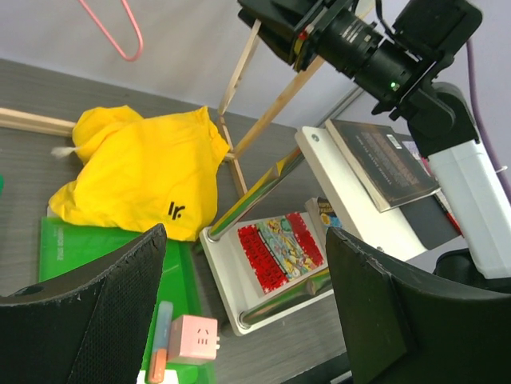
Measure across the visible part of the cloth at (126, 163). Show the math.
True size ≈ 24.8 cm
Edge pixels: (78, 156), (214, 177)
Apparent size = sqrt((214 - 78)^2 + (177 - 156)^2) = 138 px
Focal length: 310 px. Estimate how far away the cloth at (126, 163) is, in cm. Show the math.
Depth = focal length * true size / apparent size = 310 * 24.8 / 138 = 55.7 cm
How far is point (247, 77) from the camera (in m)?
0.861
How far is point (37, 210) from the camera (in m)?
0.497
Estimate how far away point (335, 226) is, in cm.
77.2
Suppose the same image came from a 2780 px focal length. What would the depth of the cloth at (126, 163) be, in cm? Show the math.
Depth = focal length * true size / apparent size = 2780 * 24.8 / 138 = 499.6 cm
